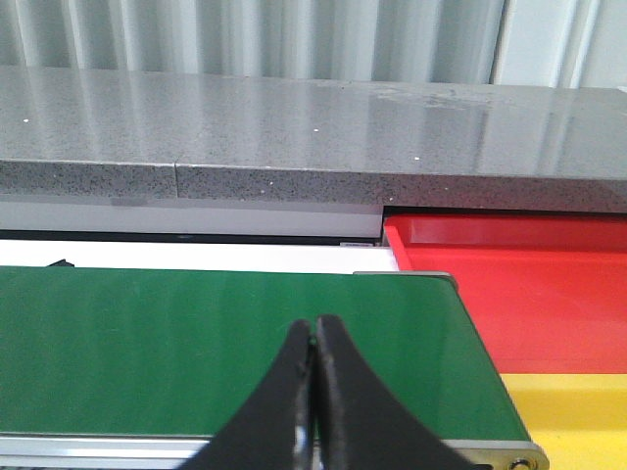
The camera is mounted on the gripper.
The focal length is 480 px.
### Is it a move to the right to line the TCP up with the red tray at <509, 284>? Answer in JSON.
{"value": true}

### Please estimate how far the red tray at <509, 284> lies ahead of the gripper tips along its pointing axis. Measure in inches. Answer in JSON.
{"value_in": 13.0}

